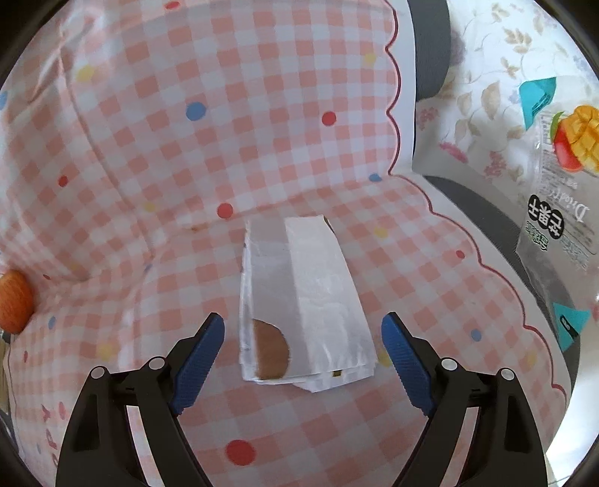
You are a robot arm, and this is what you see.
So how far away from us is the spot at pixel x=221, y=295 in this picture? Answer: Somewhere near 14.2 cm.
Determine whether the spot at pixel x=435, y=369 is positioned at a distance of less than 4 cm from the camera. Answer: No
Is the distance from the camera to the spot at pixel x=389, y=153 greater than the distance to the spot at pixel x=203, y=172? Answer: Yes
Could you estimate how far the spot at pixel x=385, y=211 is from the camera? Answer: Somewhere near 20.0 cm.
